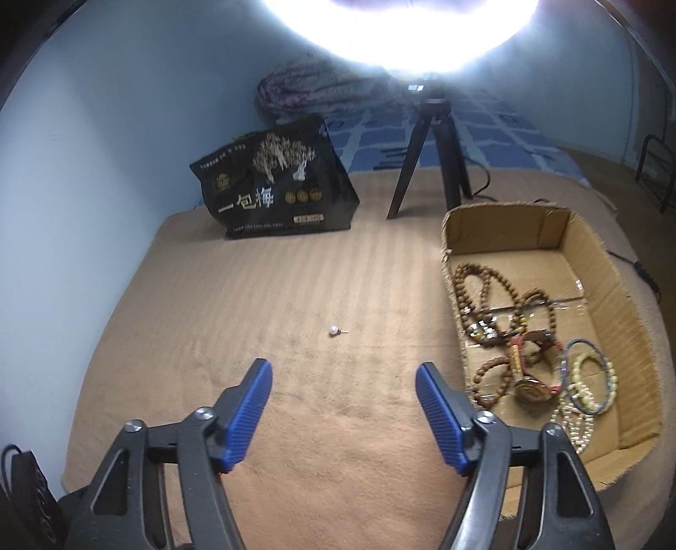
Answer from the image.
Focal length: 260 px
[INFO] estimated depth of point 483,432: 6.2 cm
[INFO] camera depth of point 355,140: 60.2 cm
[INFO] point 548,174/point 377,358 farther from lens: point 548,174
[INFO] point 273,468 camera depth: 18.8 cm
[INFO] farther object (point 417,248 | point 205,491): point 417,248
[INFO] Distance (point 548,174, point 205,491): 58.0 cm
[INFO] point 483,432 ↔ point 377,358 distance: 17.0 cm
